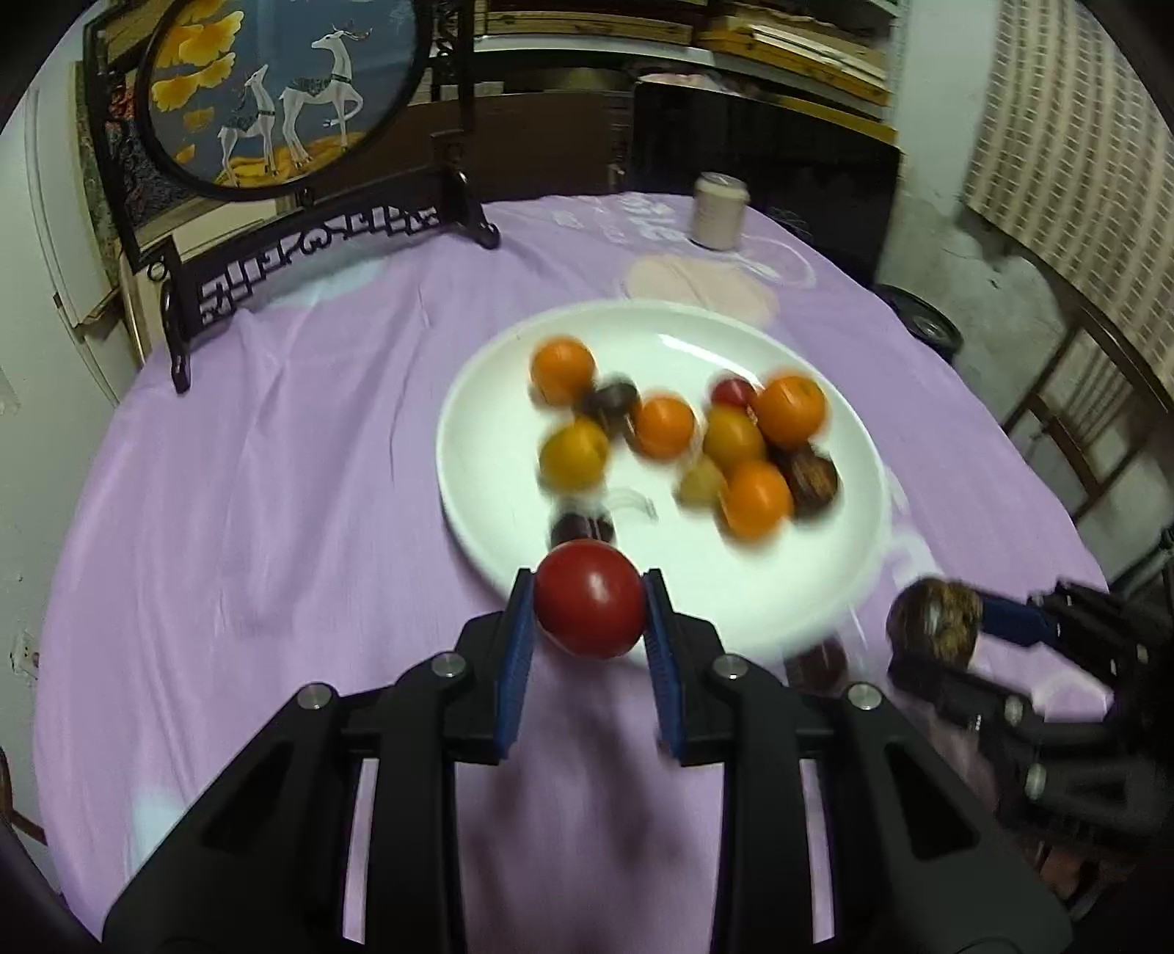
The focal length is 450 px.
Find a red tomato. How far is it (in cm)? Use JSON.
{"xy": [590, 599], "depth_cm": 10.5}
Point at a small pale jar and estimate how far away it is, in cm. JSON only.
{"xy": [720, 210], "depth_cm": 44.9}
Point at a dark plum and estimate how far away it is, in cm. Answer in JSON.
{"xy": [815, 659], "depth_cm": 17.2}
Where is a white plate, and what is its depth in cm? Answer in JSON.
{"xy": [498, 375], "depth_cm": 26.9}
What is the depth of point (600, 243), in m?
0.476
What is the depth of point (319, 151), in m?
0.308
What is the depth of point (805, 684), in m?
0.167
